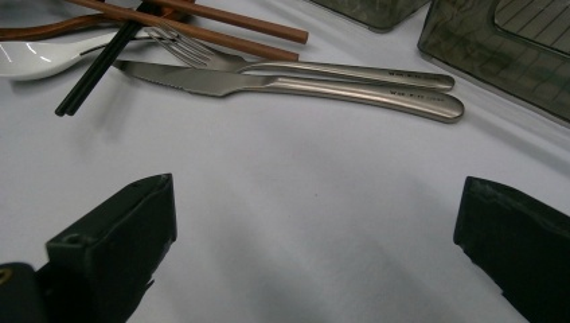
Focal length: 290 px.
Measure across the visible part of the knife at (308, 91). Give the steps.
Actual size: about 21.5 cm
Endpoints: (119, 69), (462, 109)
Apparent size = sqrt((462 - 119)^2 + (109 - 69)^2) = 345 px
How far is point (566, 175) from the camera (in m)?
0.130
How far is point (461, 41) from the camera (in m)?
0.164
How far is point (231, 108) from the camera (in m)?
0.176
